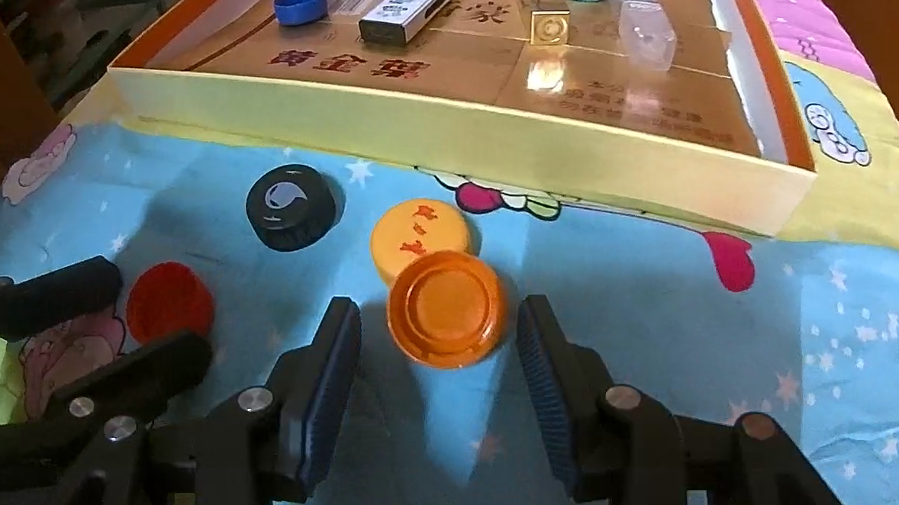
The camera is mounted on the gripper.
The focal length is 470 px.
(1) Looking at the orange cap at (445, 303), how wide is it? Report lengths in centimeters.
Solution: 3.1 cm
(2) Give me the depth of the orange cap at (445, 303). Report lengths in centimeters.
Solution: 12.1 cm
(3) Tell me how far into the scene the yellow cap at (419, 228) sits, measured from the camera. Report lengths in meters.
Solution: 0.138 m
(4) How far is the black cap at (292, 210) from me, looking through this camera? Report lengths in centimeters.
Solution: 14.7 cm
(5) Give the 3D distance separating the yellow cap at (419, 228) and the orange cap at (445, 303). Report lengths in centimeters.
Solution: 2.6 cm
